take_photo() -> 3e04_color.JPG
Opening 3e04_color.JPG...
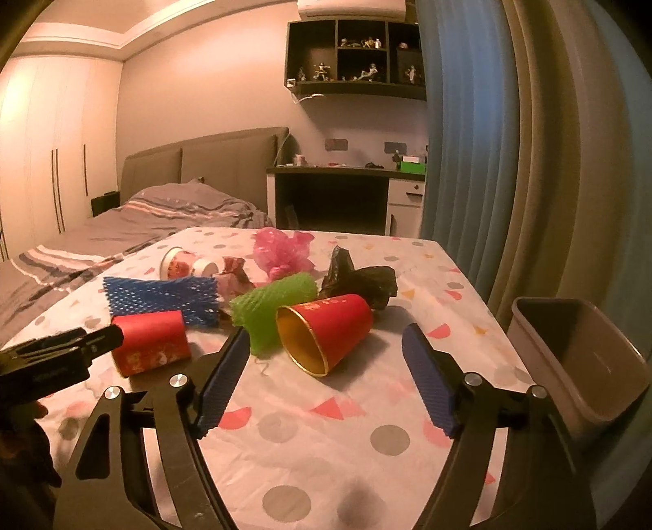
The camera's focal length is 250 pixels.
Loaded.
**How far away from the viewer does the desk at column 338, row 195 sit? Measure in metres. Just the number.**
1.65

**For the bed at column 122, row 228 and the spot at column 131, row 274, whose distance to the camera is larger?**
bed at column 122, row 228

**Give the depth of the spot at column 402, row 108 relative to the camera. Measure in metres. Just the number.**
1.63

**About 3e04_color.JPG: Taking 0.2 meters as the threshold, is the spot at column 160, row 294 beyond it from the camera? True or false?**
True

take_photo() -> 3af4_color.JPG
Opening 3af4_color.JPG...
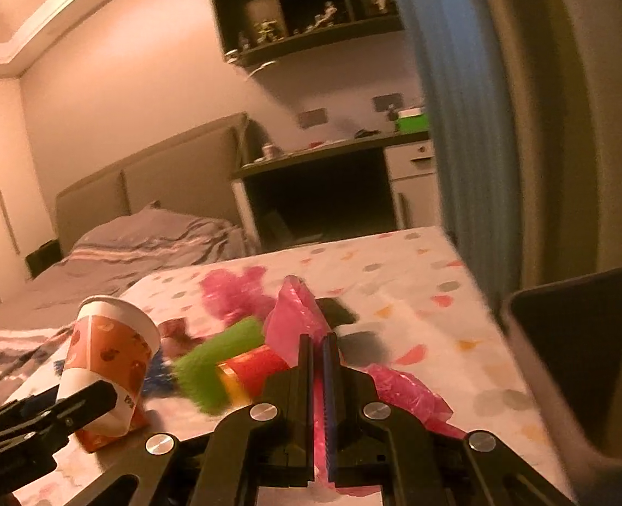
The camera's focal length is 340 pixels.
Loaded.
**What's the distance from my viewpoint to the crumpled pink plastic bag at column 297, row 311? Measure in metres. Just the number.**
0.13

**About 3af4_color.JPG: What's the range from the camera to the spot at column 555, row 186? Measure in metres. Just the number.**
0.39

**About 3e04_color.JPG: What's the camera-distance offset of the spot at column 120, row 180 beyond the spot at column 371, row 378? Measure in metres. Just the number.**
1.90

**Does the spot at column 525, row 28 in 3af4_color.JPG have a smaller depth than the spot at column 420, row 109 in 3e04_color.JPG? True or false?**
True

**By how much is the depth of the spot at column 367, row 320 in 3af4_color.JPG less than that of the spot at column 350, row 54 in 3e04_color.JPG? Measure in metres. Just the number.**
0.90

